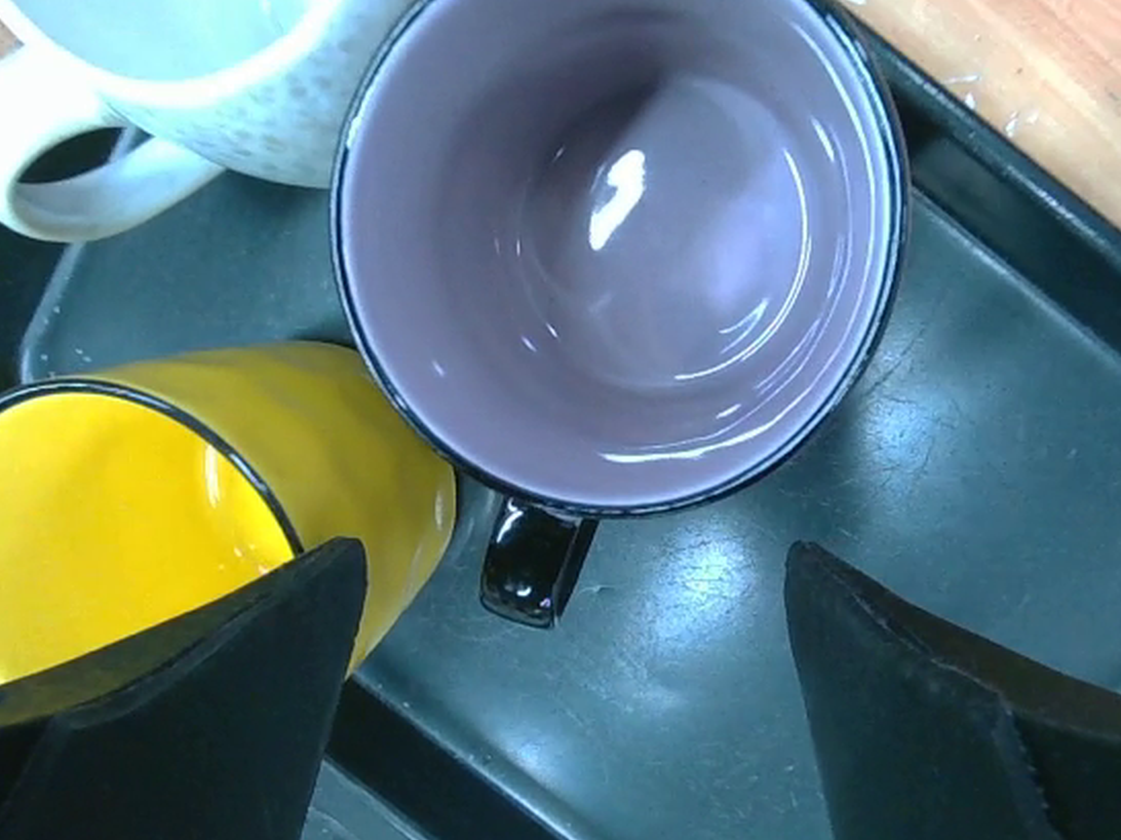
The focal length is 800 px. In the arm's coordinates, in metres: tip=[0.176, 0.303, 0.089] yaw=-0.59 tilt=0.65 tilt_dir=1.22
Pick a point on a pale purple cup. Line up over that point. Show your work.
Pale purple cup: at (567, 169)
Going straight down, the gripper lands at: (571, 561)
Error right in the picture ≈ -0.006 m
Error up in the picture ≈ 0.072 m
Picture right, in the arm's axes = (cos(yaw), sin(yaw)) = (cos(-0.59), sin(-0.59)) = (0.831, -0.556)
Picture up, in the arm's axes = (-sin(yaw), cos(yaw)) = (0.556, 0.831)
Move = error right · picture right + error up · picture up = -0.006 · (0.831, -0.556) + 0.072 · (0.556, 0.831) = (0.035, 0.063) m
Goal = tip + move = (0.176, 0.303) + (0.035, 0.063) = (0.211, 0.366) m
Distance to move = √(0.035² + 0.063²) = 0.072 m
Lined up before moving (within 0.02 m)? 0.072 ≥ 0.02, so no
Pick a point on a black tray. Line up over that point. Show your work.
Black tray: at (1044, 463)
Going straight down, the gripper lands at: (571, 561)
Error right in the picture ≈ 0.106 m
Error up in the picture ≈ 0.006 m
Picture right, in the arm's axes = (cos(yaw), sin(yaw)) = (cos(-0.59), sin(-0.59)) = (0.831, -0.556)
Picture up, in the arm's axes = (-sin(yaw), cos(yaw)) = (0.556, 0.831)
Move = error right · picture right + error up · picture up = 0.106 · (0.831, -0.556) + 0.006 · (0.556, 0.831) = (0.091, -0.054) m
Goal = tip + move = (0.176, 0.303) + (0.091, -0.054) = (0.267, 0.249) m
Distance to move = √(0.091² + (-0.054)²) = 0.106 m
Lined up before moving (within 0.02 m)? 0.106 ≥ 0.02, so no
